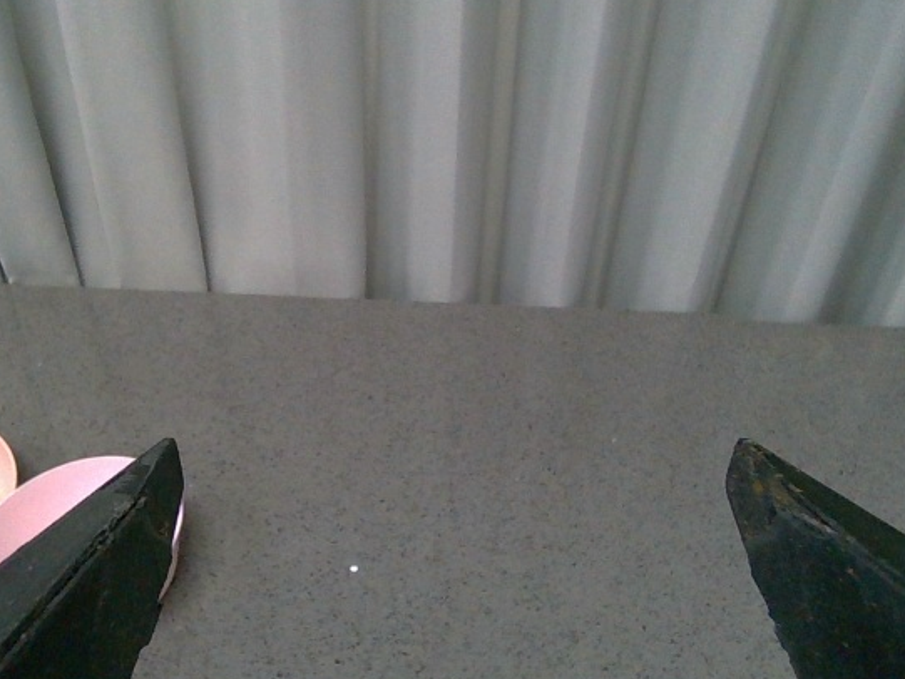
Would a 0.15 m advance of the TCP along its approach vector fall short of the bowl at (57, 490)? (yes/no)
Yes
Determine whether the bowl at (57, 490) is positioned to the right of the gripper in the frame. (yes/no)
No
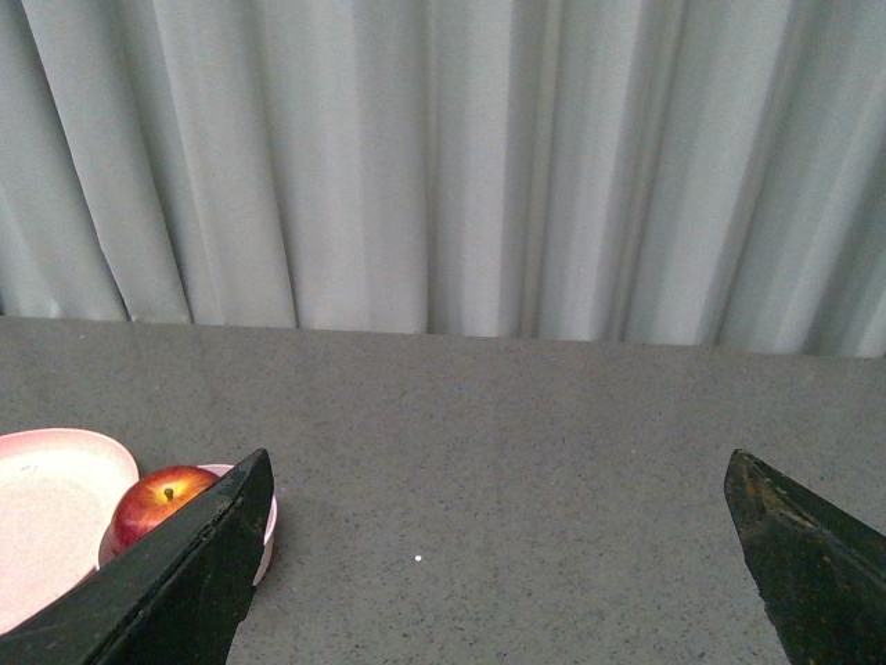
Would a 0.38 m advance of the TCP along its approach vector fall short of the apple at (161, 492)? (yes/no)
No
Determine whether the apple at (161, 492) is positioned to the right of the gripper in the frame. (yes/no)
No
